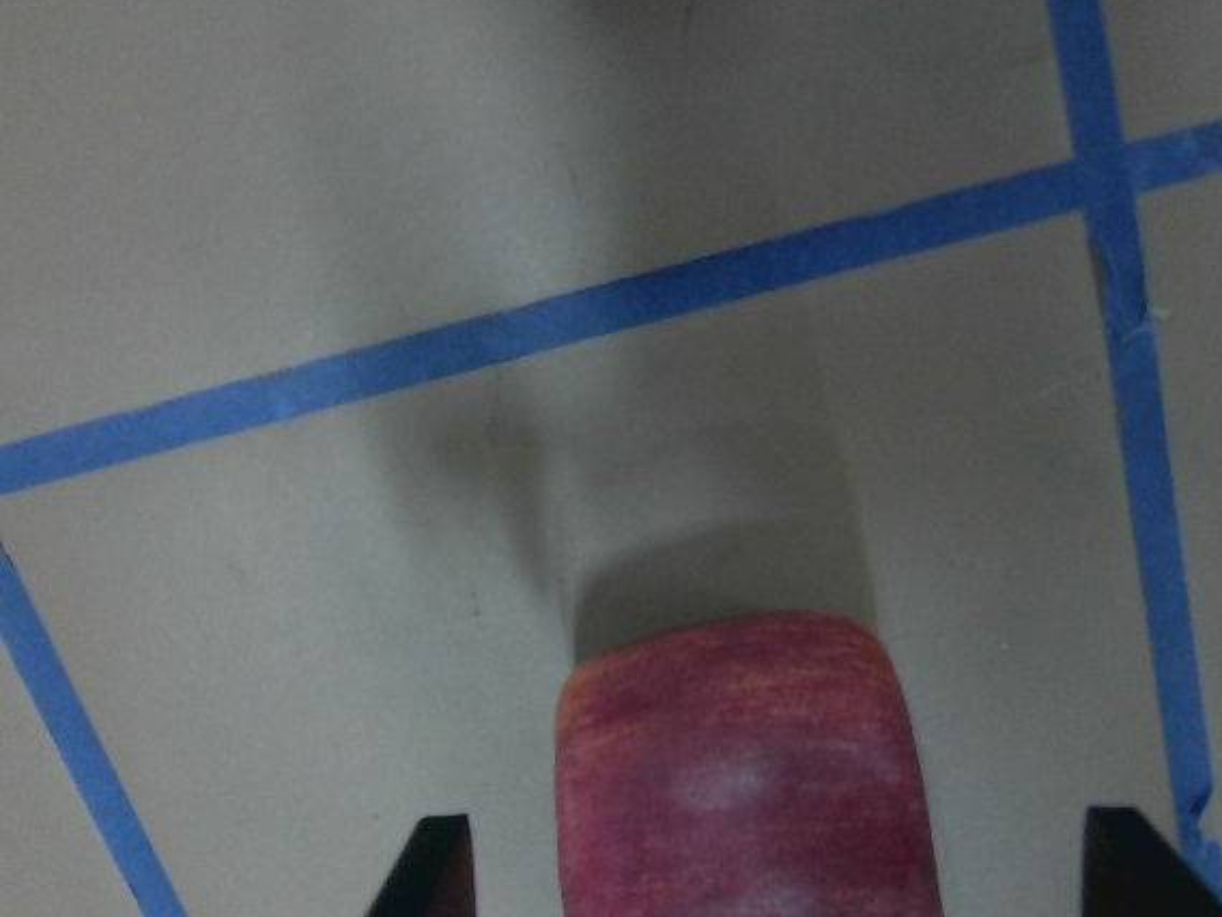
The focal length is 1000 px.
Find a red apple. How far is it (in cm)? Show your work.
Position in the image: (743, 806)
Opposite edges: (558, 800), (924, 800)
Size in pixels = 924 - 558 = 366 px
Real size: about 6.9 cm
Depth = focal length * real size / size in pixels = 1000 * 6.9 / 366 = 18.9 cm
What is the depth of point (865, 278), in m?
0.20
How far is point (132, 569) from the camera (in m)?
0.21
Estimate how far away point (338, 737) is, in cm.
21.9
